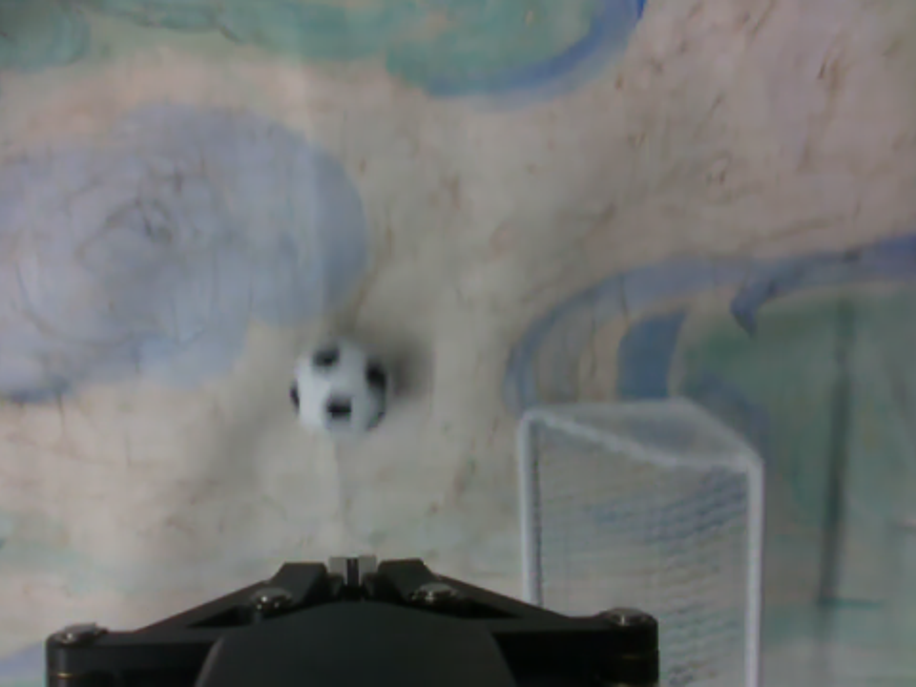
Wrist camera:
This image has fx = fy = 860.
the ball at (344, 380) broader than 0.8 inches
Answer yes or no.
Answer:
Yes.
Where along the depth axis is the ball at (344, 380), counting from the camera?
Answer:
Somewhere near 30.7 centimeters.
